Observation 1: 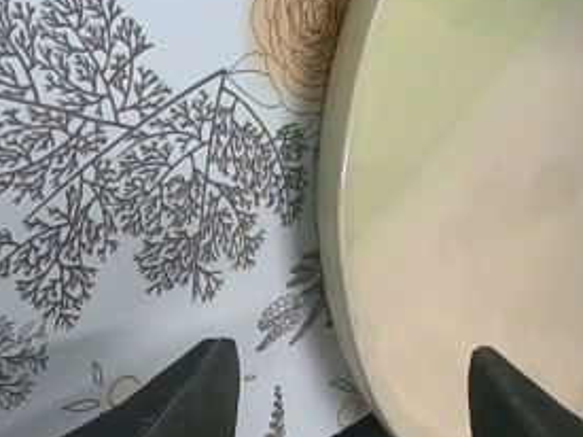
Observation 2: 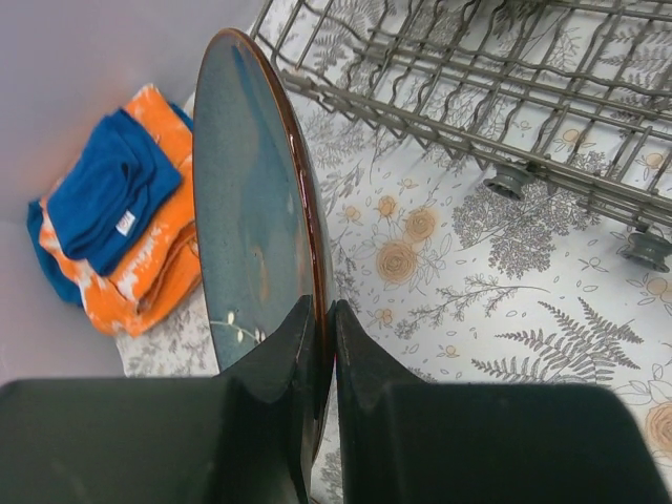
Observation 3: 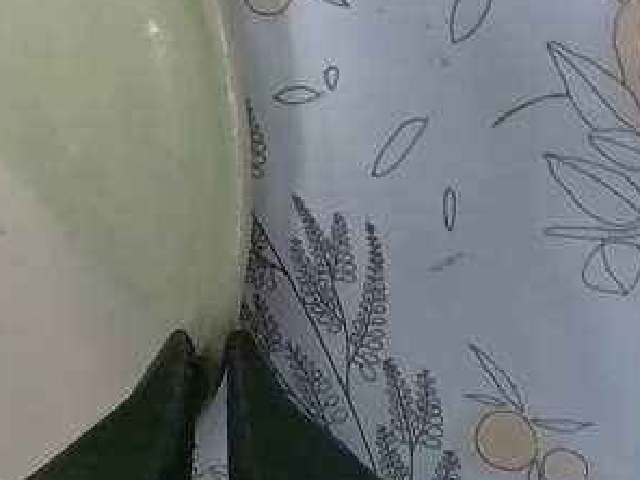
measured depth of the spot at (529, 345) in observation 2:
32.5 centimeters.
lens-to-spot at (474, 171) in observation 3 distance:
14.5 centimeters.
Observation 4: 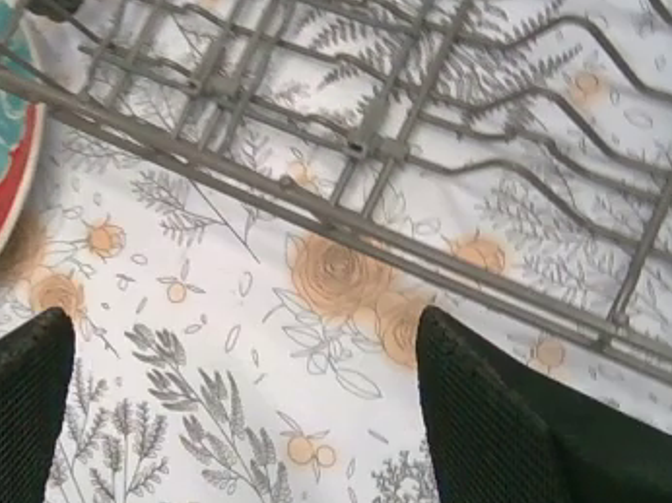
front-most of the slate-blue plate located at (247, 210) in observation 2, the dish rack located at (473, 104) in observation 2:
The slate-blue plate.
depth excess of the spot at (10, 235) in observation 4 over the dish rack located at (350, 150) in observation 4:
5.5 centimeters.
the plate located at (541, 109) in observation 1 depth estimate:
25.0 centimeters.
